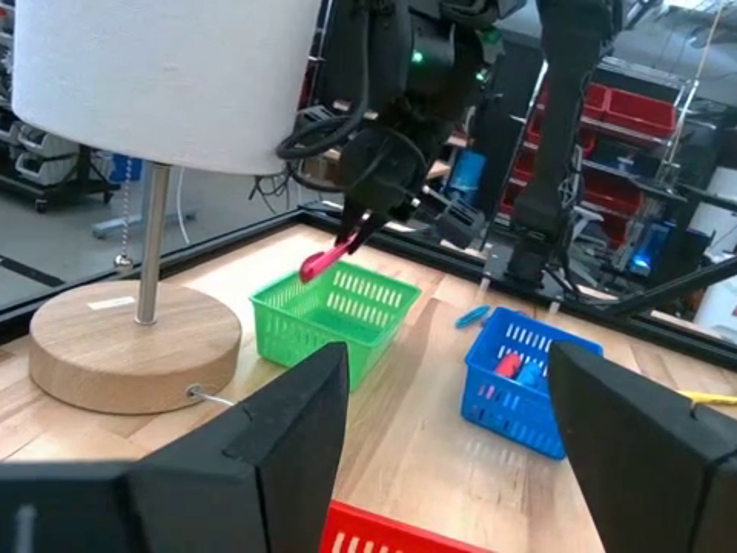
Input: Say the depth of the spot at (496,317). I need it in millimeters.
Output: Close to 501 millimeters.
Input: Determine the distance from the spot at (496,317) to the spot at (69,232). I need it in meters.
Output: approx 2.908 meters
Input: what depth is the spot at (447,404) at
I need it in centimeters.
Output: I'd estimate 43.6 centimeters.
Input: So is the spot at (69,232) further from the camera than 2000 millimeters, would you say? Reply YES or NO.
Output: YES
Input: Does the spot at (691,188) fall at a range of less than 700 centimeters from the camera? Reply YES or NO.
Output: YES
